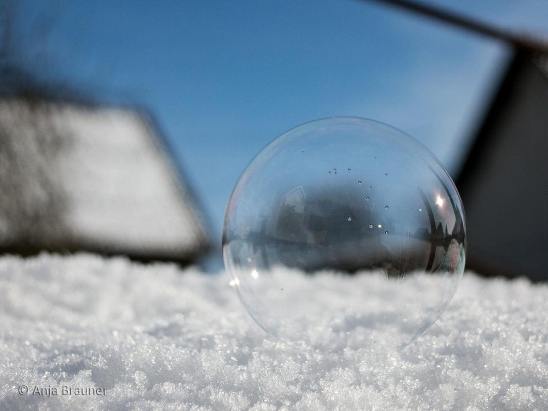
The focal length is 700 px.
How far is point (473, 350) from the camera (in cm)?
17.4
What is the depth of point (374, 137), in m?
0.190
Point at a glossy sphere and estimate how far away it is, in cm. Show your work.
Pixel: (347, 234)
Opposite edges: (224, 235), (464, 235)
Size in pixels = 464 - 224 = 240 px
Real size ≈ 6.5 cm
Depth = focal length × real size / size in pixels = 700 × 6.5 / 240 = 19.0 cm
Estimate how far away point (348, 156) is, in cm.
18.3
